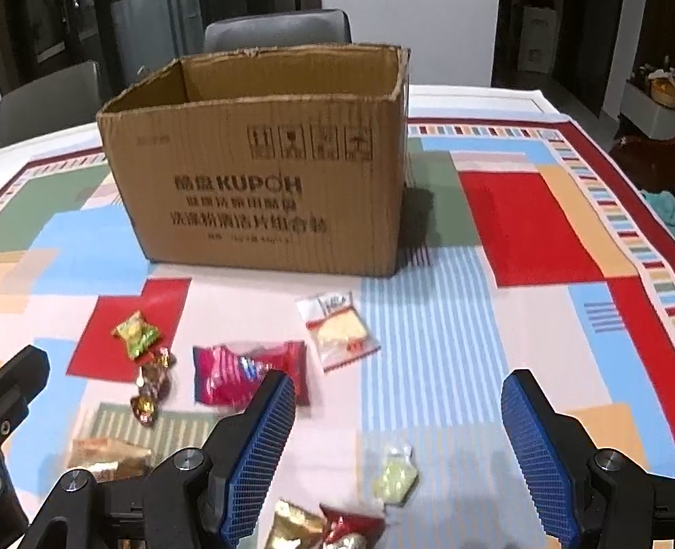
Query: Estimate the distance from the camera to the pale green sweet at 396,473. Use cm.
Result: About 21.1 cm
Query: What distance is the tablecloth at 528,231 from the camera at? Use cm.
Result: About 36.1 cm
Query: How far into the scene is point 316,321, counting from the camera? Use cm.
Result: About 29.6 cm
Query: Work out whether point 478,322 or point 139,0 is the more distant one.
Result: Point 139,0
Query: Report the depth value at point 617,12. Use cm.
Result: About 182.4 cm
